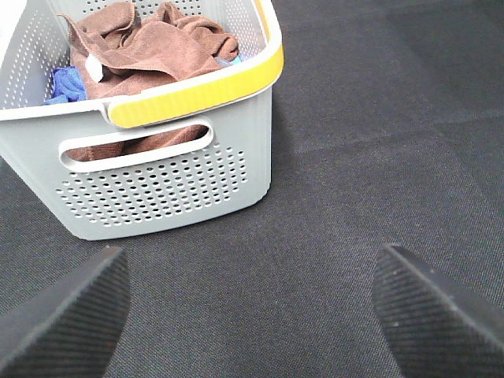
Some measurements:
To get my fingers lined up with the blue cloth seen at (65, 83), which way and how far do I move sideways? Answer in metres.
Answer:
0.220 m left
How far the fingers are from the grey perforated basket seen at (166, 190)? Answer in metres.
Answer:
~0.262 m
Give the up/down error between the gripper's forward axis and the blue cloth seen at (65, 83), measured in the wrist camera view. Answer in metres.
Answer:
0.004 m up
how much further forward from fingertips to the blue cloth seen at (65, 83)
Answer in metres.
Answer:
~0.388 m
